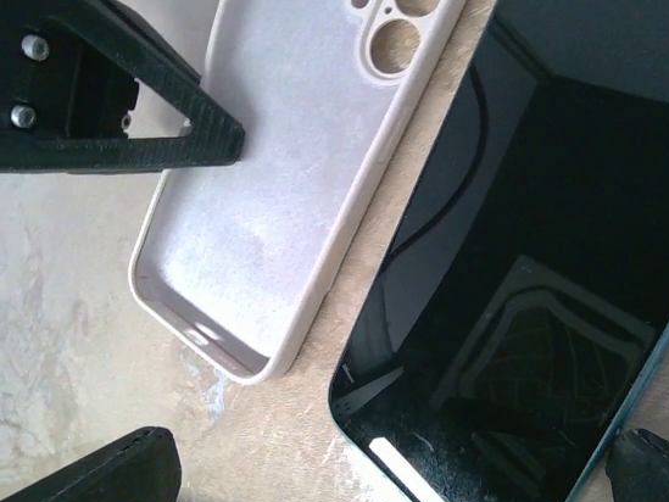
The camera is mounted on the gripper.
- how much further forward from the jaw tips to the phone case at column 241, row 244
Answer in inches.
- 3.6 inches.
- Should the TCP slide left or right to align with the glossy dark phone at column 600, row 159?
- Right, that's it.
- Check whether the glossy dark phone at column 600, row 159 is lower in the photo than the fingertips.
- No.
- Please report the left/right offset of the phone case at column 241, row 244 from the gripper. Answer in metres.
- Close to 0.056 metres to the left.
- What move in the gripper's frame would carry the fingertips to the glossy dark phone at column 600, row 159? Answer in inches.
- The gripper should go 1.7 inches to the right, 2.1 inches up and 1.2 inches forward.
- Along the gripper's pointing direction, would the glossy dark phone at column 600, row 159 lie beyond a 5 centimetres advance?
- no
